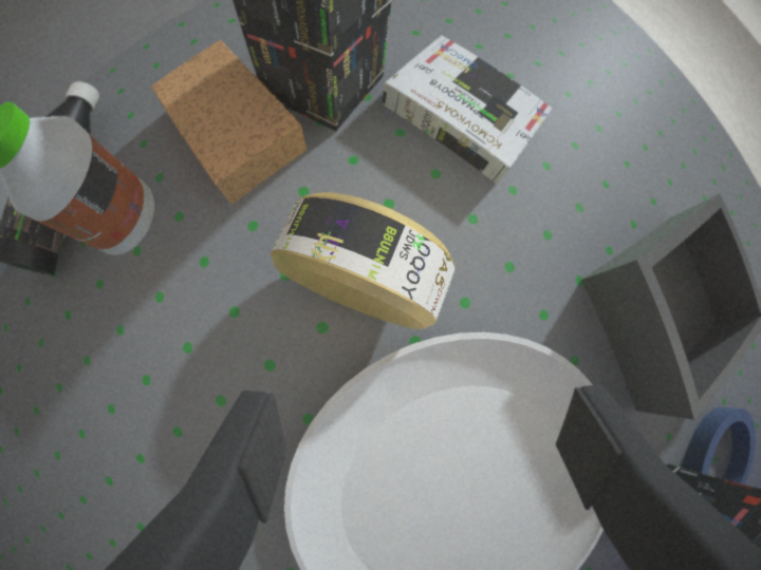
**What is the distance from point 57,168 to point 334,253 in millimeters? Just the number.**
148

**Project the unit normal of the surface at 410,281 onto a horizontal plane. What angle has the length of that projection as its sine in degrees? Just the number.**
32

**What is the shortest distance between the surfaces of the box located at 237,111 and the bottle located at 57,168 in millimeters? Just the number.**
42

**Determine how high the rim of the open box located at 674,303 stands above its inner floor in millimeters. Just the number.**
51

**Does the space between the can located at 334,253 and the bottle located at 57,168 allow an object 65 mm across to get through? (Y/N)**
Y.

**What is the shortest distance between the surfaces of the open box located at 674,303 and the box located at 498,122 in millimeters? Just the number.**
89

